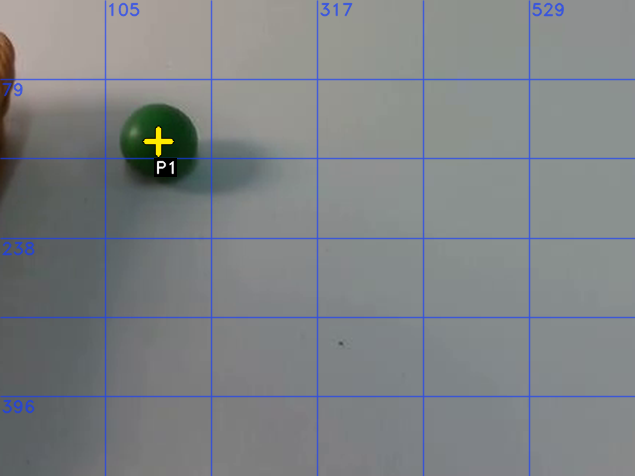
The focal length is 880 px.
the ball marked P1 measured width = 0.042 meters.
